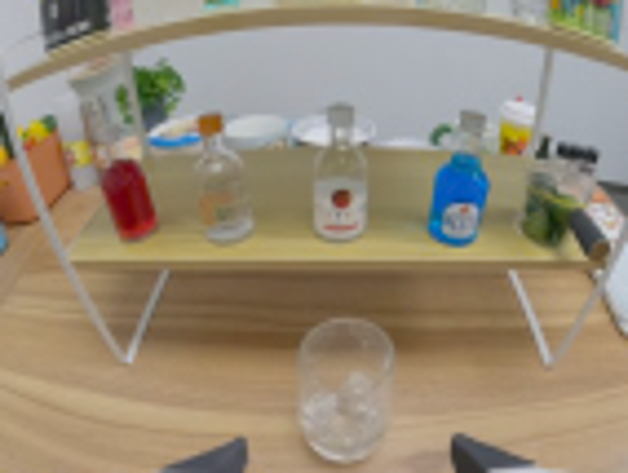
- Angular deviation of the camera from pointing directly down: 54 deg
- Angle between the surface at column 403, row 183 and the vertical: 88 deg
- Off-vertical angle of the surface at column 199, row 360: 90 deg
